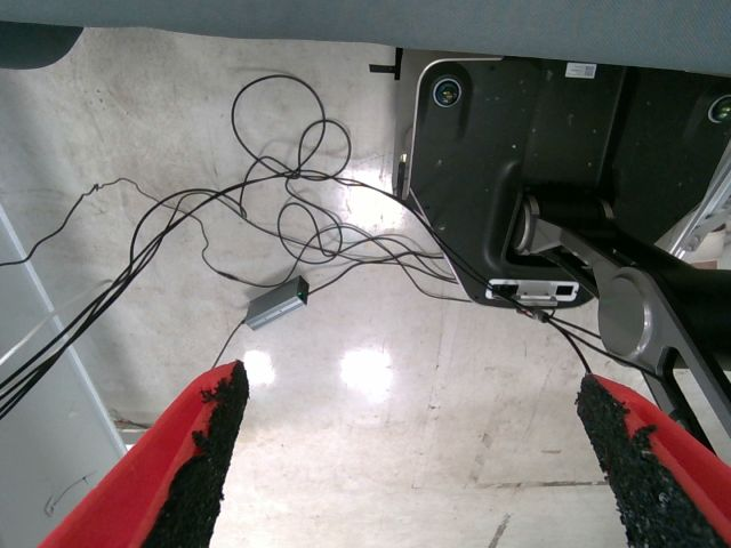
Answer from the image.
The range from the camera to the floor located at <366, 377> is 1.70 m.
The range from the camera to the spot at pixel <688, 107> is 0.81 m.
The range from the camera to the spot at pixel <80, 240> is 1.28 m.
The range from the camera to the spot at pixel <313, 352> is 1.60 m.
